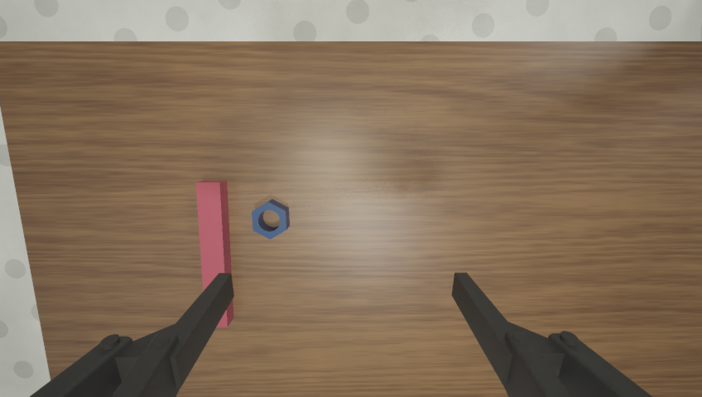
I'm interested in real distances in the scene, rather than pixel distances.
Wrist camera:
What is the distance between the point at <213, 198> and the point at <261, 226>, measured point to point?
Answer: 4.1cm
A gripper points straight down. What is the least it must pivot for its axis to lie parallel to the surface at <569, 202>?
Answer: 90 deg
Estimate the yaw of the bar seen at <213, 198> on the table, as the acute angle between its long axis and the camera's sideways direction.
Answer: 89 deg
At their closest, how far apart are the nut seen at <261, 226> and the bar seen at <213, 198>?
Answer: 2.3cm
